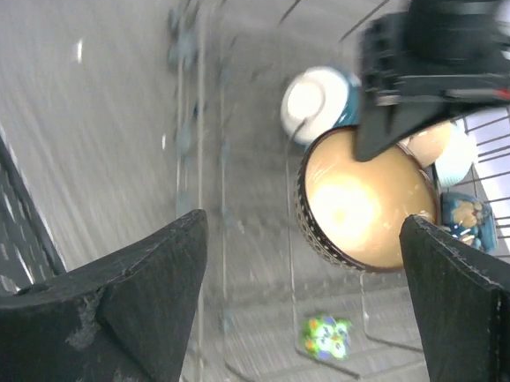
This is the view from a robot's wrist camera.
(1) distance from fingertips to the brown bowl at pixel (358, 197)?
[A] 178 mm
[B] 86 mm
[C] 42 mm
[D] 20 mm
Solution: [A]
